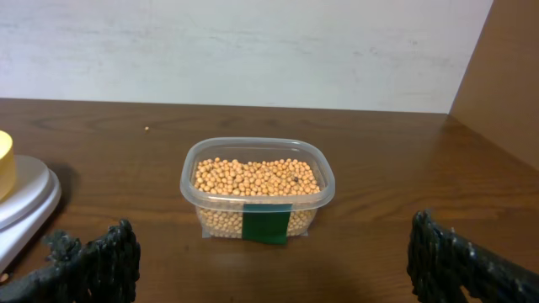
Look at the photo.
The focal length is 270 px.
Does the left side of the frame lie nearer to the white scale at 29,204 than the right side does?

yes

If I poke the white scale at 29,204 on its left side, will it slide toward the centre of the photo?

yes

